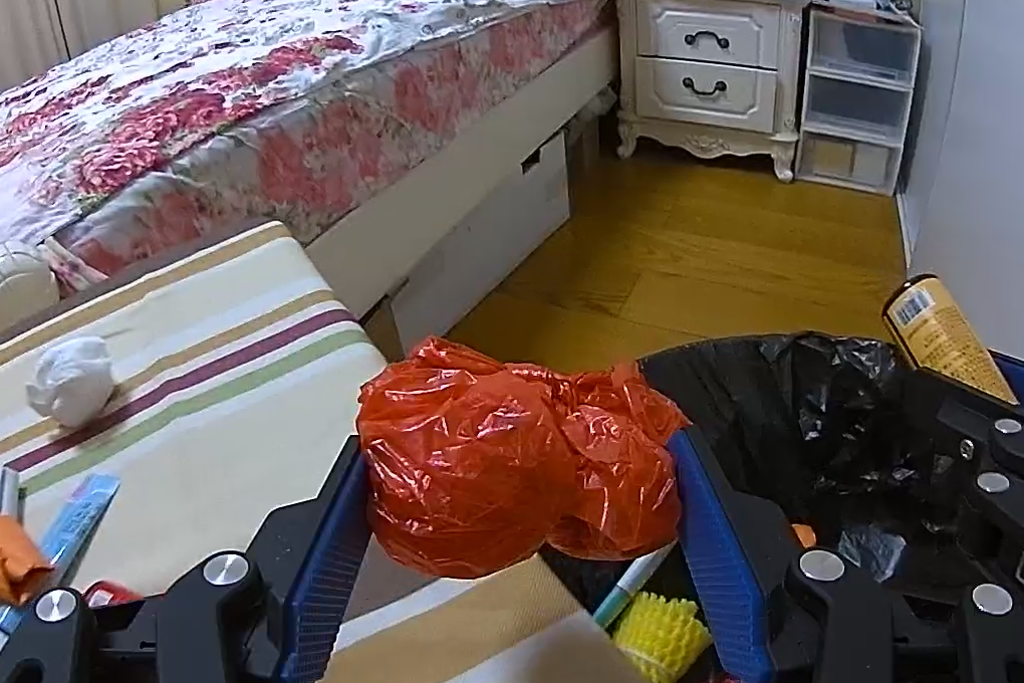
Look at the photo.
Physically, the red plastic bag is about 0.05m in length.
